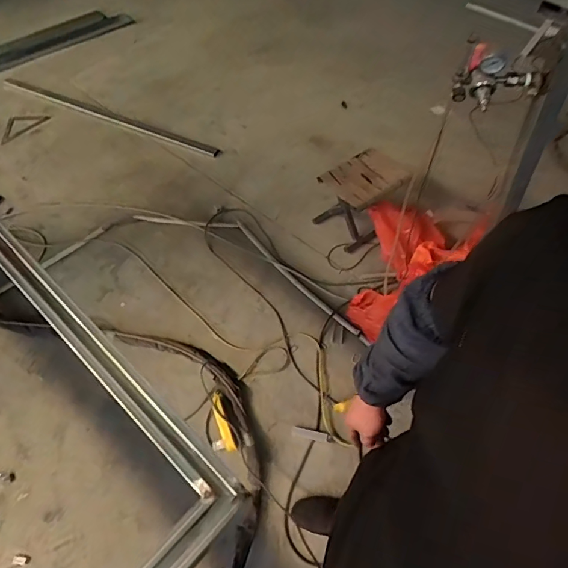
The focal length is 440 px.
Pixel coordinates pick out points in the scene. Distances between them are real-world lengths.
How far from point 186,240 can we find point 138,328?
434mm

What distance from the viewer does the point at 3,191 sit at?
2.054 metres

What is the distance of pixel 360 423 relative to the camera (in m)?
0.746

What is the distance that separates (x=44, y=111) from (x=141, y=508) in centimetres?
199.6

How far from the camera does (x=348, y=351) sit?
1657 millimetres

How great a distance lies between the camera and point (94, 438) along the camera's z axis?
1468 mm

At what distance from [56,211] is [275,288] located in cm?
109.5

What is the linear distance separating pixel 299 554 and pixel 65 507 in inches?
29.12

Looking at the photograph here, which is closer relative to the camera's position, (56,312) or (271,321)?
(56,312)

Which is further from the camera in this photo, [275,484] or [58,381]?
[58,381]

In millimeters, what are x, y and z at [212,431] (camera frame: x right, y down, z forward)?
(-240, 493, 1472)

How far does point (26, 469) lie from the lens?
143.4 cm

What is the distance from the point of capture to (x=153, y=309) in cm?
173.1

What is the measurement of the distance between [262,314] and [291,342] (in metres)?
0.160

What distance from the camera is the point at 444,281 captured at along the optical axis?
52.5cm

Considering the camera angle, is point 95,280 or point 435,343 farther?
point 95,280

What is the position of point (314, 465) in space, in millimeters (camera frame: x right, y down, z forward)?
(101, 590, 1435)

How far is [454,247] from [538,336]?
1575 millimetres

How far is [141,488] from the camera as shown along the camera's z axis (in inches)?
54.37

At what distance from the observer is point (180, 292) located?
70.05 inches

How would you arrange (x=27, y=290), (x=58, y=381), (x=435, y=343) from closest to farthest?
(x=435, y=343)
(x=27, y=290)
(x=58, y=381)

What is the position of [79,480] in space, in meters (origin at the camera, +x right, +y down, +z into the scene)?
(-0.656, 0.629, 1.412)

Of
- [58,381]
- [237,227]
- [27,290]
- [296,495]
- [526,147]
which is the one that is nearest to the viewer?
[27,290]
